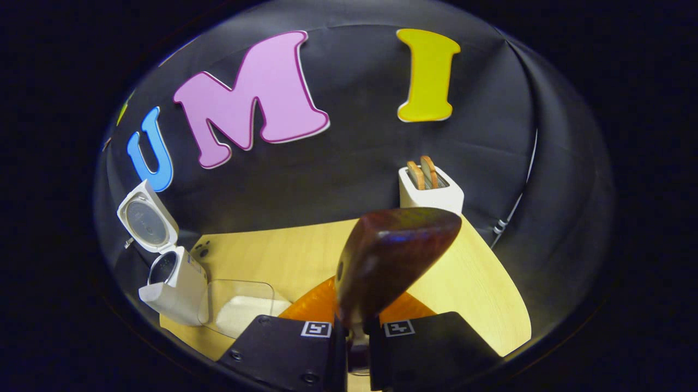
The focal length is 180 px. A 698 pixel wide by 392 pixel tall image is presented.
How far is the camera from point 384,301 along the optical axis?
6.3 cm

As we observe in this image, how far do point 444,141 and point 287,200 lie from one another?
49.3cm

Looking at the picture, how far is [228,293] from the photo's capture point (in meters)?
0.298

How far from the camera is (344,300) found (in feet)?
0.220

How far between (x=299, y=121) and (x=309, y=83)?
9.8 centimetres

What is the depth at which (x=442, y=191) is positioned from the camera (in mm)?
338

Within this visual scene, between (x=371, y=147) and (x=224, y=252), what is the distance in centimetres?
66.0

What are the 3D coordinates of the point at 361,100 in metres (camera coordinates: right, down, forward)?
(0.025, -0.244, 0.319)

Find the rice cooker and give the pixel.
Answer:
(171, 278)

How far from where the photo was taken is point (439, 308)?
0.805 ft

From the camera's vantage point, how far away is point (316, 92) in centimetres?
29.0

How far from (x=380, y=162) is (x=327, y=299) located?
40.7cm

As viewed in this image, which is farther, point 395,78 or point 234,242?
point 234,242

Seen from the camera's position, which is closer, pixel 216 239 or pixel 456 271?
pixel 456 271

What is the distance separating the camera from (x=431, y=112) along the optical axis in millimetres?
348

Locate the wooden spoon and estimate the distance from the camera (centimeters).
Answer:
(390, 255), 5.2 centimeters

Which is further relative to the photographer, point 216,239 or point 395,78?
point 216,239

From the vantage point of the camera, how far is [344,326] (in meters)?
0.073

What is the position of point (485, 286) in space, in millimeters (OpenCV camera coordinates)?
(288, 206, 246)
